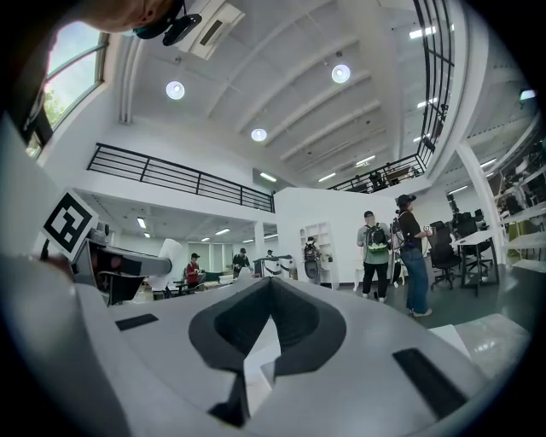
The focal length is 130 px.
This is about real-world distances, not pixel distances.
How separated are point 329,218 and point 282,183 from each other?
13.024 ft

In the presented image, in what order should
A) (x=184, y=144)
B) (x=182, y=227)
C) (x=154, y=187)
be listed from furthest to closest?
(x=182, y=227), (x=184, y=144), (x=154, y=187)

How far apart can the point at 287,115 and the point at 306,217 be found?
392.0cm

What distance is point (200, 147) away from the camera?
3.583m

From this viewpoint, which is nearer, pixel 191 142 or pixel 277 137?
pixel 191 142

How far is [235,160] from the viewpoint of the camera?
4469 millimetres

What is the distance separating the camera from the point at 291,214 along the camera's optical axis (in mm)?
4391

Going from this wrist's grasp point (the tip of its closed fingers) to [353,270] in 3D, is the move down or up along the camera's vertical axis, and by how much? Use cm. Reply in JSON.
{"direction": "down", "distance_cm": 134.0}

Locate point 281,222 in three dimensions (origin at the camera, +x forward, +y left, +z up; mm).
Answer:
(4643, -290, -239)

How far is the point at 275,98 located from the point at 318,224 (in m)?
4.433

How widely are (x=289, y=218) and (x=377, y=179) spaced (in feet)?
12.072

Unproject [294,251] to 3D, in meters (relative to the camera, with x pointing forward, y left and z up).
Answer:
(4.002, -0.664, -1.137)

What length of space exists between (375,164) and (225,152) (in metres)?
7.724

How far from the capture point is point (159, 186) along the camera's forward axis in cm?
234.8

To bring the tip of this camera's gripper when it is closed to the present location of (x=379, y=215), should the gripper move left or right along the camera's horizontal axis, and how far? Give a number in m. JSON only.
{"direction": "right", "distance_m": 2.591}

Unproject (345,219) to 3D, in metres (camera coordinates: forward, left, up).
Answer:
(3.151, -1.902, -0.107)

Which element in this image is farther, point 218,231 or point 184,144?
point 218,231

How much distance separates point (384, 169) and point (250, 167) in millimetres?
5107

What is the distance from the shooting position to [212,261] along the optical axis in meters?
7.108

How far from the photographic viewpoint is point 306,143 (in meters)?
5.340

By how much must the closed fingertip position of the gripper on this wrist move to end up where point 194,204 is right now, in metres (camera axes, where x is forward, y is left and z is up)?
(2.788, 1.971, 0.334)

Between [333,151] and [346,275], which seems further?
[333,151]

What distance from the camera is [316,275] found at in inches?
105.43

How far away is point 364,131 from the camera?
4.619 metres

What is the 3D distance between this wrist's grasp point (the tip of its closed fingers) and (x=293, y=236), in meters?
4.139

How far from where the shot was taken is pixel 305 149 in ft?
19.016

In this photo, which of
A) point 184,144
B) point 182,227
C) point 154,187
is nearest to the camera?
point 154,187
